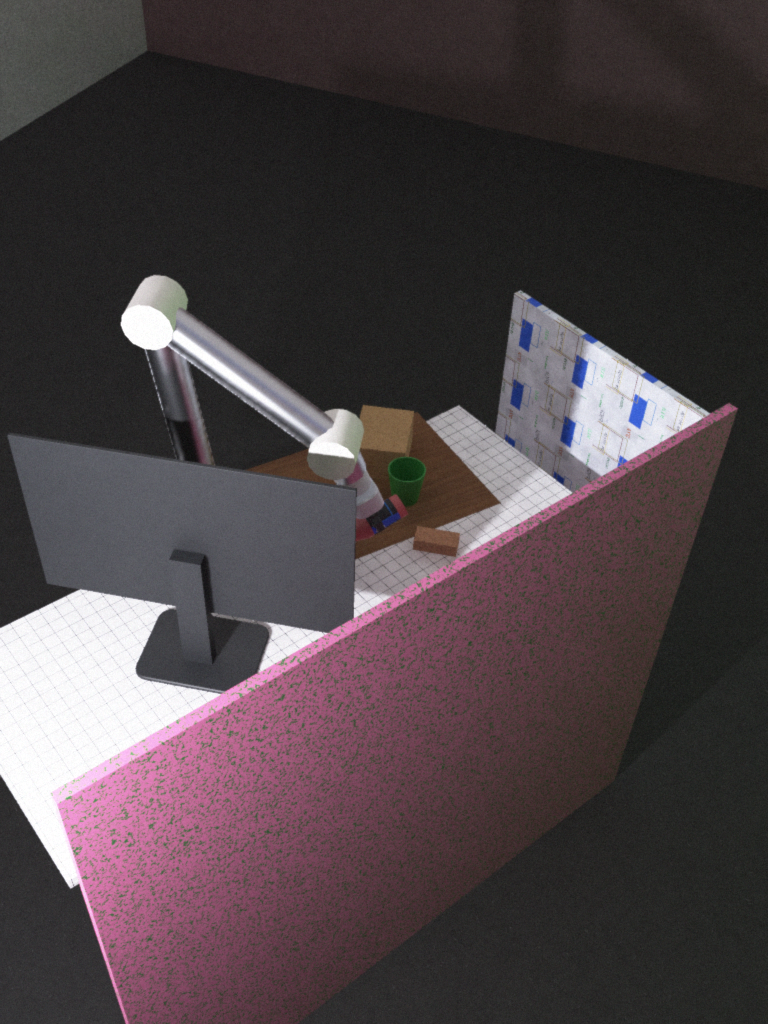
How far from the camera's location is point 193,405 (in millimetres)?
1826

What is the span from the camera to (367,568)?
221.3cm

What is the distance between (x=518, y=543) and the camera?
1.70 meters

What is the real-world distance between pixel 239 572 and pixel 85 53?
4.64m

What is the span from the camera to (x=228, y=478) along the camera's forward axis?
1.71 metres

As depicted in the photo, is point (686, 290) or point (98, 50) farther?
point (98, 50)

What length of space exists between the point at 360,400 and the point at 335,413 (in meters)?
2.07

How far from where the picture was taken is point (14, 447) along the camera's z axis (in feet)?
5.76

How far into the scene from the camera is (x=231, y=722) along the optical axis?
1.47m

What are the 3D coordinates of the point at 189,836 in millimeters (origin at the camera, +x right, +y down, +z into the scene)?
(-282, 470, 1573)

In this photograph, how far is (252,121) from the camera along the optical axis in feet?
17.90

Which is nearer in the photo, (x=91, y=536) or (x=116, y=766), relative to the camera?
(x=116, y=766)

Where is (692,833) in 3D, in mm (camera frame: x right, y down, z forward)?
(760, 792, 2674)

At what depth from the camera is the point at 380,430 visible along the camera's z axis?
2396 millimetres

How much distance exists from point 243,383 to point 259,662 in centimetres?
56.4

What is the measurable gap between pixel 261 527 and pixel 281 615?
0.703 ft

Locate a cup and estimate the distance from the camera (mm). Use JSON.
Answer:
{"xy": [406, 479], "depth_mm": 2369}

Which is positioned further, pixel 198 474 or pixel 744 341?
pixel 744 341
